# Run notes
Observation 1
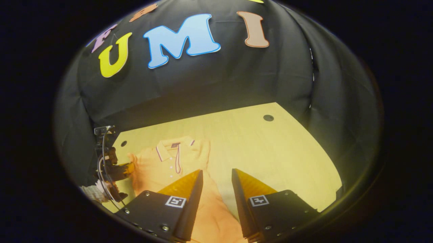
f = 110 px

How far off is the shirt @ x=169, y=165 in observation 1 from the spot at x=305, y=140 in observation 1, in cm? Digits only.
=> 56.4
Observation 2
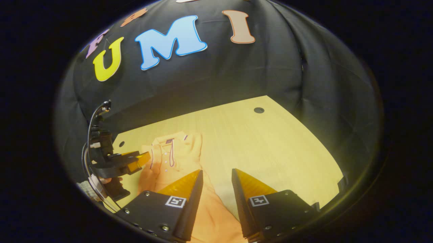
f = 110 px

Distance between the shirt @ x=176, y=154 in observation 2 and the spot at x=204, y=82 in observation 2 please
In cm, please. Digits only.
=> 43.8
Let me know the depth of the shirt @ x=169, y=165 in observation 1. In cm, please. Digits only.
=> 35.1
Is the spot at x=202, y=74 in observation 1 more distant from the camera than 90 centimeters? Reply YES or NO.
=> NO
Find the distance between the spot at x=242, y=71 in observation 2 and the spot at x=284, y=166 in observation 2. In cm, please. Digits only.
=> 57.6
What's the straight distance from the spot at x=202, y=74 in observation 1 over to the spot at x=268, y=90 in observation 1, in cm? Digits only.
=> 40.5
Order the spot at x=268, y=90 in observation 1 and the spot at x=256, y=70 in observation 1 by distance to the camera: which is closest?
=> spot at x=256, y=70 in observation 1
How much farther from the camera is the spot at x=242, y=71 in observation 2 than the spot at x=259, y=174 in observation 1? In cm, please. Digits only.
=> 26.2
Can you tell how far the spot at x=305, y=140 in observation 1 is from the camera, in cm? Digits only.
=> 34.7
